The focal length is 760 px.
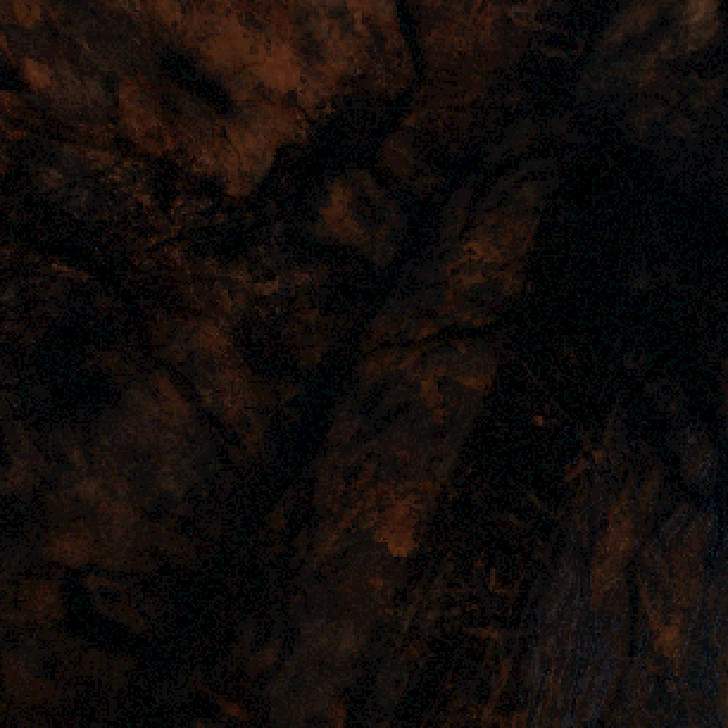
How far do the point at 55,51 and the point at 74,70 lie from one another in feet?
0.32

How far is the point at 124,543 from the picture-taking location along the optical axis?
3.56 metres

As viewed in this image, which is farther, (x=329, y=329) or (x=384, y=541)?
(x=329, y=329)

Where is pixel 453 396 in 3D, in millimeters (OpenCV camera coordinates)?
(408, 152, 3362)

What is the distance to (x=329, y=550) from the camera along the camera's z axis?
307cm

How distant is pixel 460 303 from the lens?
374 cm

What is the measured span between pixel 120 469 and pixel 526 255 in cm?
222

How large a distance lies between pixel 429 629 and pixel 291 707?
1.93ft

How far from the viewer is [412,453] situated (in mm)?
3256

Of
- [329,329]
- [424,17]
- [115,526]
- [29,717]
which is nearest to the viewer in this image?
[29,717]

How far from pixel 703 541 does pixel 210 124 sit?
353cm

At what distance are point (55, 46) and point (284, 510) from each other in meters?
2.11

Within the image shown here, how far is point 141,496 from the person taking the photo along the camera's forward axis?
3.69 metres

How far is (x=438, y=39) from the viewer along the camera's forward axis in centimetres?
390

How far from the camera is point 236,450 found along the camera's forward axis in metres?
3.88

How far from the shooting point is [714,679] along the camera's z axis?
4.49m

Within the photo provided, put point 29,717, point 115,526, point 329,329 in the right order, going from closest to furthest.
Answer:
1. point 29,717
2. point 115,526
3. point 329,329

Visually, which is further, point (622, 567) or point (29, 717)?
point (622, 567)

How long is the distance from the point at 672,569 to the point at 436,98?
2.90 m

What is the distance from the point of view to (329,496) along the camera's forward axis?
3.28 meters

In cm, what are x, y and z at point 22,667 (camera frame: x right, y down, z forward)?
(-142, 128, 324)

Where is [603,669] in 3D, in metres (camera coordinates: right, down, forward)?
(1.23, 1.57, 3.76)

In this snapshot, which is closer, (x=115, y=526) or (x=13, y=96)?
(x=13, y=96)
